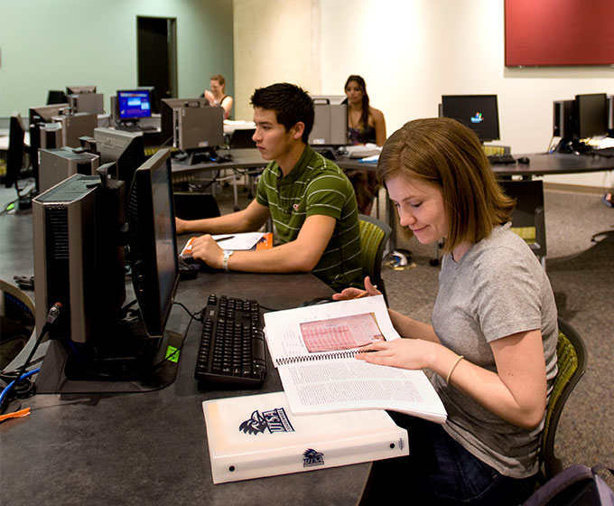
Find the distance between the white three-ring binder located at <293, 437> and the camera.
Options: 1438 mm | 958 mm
1438 mm
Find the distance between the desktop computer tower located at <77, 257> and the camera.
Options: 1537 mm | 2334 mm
1537 mm
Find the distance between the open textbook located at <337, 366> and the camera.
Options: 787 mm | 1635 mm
1635 mm
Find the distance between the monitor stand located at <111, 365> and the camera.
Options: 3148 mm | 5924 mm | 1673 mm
1673 mm
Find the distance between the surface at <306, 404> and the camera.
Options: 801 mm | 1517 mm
1517 mm
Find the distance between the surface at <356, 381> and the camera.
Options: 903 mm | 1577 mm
1577 mm
